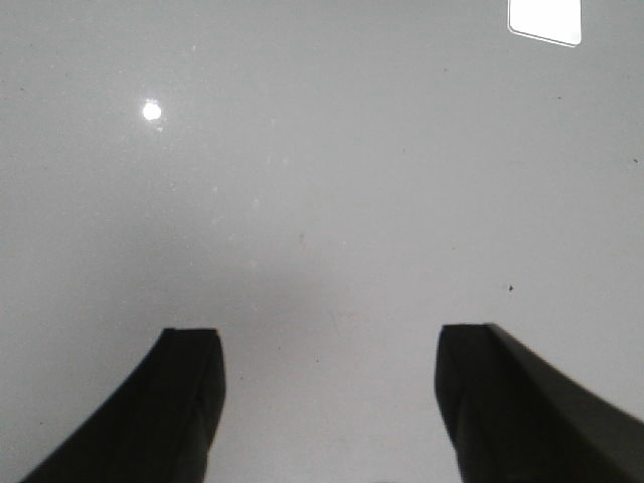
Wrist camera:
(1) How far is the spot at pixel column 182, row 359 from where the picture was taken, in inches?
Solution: 3.8 inches
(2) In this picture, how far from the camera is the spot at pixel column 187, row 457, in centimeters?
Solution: 8.1 centimeters
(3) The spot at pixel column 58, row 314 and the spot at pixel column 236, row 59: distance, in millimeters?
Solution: 215 millimeters
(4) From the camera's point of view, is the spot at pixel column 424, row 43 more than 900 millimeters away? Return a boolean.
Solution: false
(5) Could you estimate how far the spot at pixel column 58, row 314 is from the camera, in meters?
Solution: 0.296 meters
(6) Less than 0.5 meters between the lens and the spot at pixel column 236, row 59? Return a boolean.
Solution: true
